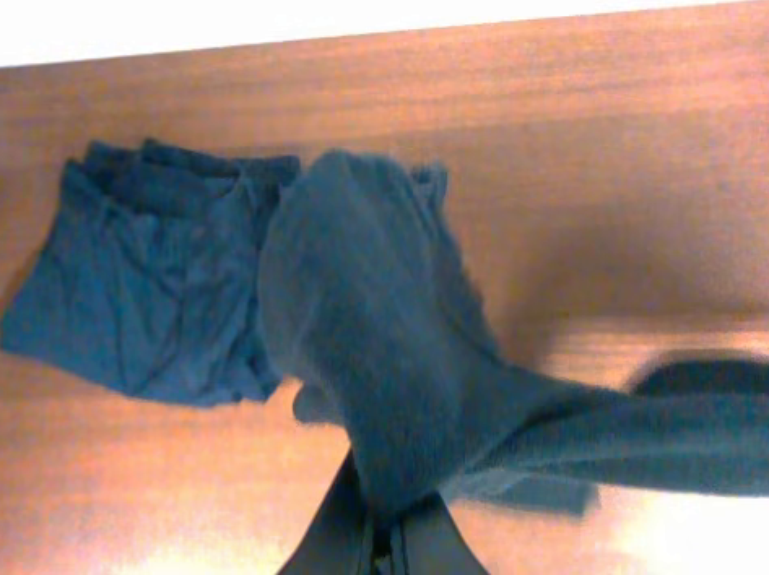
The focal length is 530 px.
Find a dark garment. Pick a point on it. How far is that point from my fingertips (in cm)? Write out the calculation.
Where the fingertips would meet: pixel (383, 470), depth ≈ 9.5 cm
Dark garment: pixel (132, 312), depth ≈ 51.3 cm
Ahead = object depth − fingertip depth = 51.3 − 9.5 = 41.8 cm
Right of the fingertips ≈ -24.9 cm
Down from the fingertips ≈ -0.5 cm
Straight-line distance = √(ahead² + right² + down²) = √(41.8² + (-24.9)² + (-0.5)²) = 48.7 cm
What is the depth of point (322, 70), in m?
0.633
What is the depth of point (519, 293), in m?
0.539
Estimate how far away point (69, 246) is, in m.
0.527
